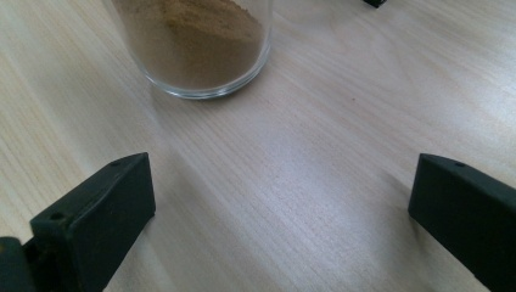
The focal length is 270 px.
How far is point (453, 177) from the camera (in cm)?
7.8
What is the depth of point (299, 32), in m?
0.187
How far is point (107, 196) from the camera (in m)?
0.067
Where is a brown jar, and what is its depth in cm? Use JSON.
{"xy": [195, 41], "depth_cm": 11.9}
